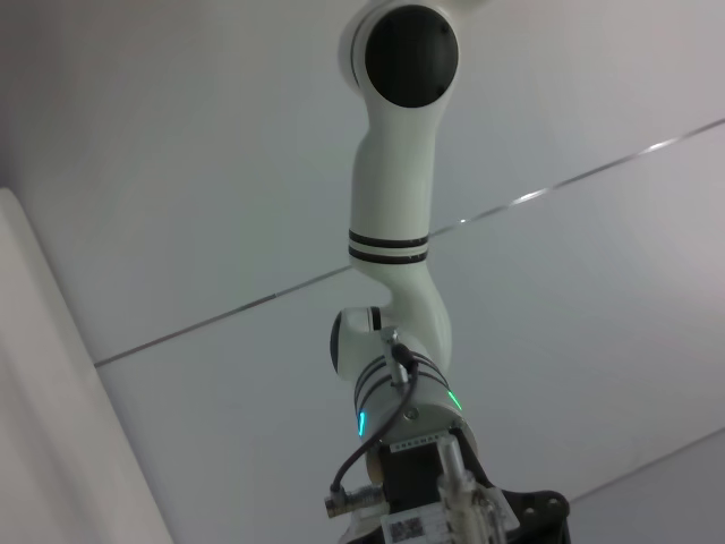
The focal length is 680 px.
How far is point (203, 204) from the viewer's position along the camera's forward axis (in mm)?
753

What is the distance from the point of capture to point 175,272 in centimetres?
76.2

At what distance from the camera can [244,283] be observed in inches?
30.81

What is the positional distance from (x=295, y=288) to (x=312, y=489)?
24.6 centimetres

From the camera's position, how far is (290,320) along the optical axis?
80.5 centimetres

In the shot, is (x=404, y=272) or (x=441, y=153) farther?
(x=441, y=153)

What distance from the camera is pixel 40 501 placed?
468 mm

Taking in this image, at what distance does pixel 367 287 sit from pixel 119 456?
0.33 m

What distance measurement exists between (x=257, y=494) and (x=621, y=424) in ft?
1.59

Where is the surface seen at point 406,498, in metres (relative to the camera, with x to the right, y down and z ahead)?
(0.020, 0.124, 0.382)

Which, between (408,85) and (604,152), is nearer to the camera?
(408,85)

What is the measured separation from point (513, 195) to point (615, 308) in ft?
0.70

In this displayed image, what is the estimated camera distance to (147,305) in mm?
763

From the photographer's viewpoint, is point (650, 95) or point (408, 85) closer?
point (408, 85)

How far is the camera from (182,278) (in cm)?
76.5

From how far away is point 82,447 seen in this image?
605mm

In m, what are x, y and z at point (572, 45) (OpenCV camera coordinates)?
(0.239, -0.269, 0.816)

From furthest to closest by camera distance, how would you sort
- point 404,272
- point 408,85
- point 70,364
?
point 70,364
point 404,272
point 408,85

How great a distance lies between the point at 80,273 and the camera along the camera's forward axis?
73.9 centimetres

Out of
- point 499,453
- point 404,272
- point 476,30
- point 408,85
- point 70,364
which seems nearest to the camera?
point 408,85

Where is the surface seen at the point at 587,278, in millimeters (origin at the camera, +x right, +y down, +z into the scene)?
(280, 6, 888)

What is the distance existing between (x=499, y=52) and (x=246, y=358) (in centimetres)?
46.0

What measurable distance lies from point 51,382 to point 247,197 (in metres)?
0.28
